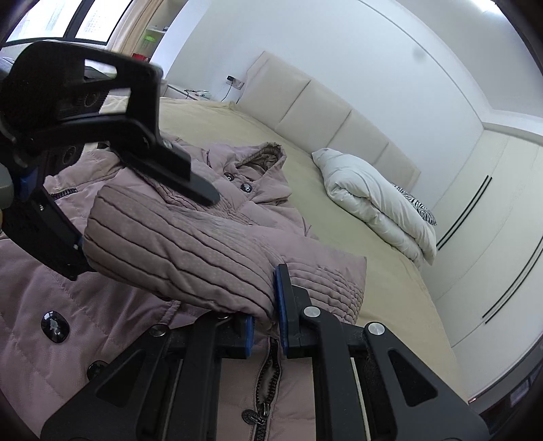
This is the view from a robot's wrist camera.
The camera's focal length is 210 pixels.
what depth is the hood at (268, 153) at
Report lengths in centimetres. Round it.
70 cm
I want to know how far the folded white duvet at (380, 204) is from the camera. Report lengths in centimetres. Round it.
98 cm
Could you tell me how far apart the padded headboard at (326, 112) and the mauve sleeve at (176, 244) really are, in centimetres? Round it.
190 cm
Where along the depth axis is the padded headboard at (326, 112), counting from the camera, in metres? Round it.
1.62 m
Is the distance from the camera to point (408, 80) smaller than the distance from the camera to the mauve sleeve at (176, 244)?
no
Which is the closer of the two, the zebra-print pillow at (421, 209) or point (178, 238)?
point (178, 238)
